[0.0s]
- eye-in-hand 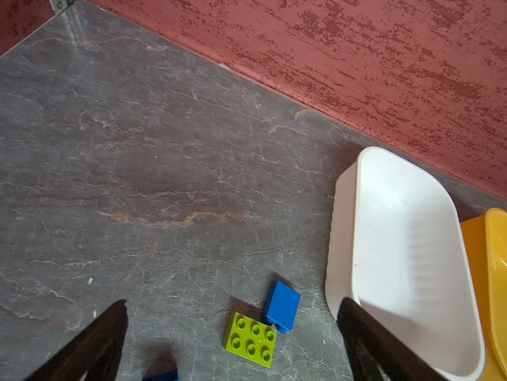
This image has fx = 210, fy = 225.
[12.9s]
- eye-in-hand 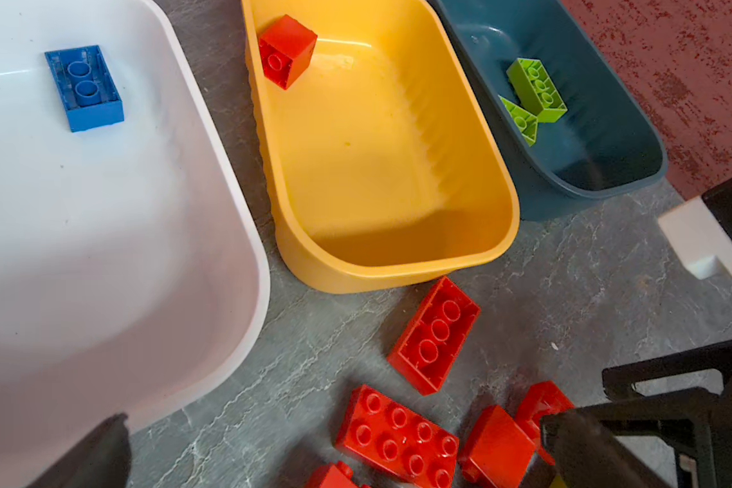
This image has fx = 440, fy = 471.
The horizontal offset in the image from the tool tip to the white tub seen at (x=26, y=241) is 17.4 centimetres to the left.
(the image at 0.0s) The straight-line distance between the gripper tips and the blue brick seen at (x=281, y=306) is 17.0 centimetres.
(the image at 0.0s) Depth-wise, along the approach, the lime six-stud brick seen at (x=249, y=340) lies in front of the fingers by 6.6 centimetres.
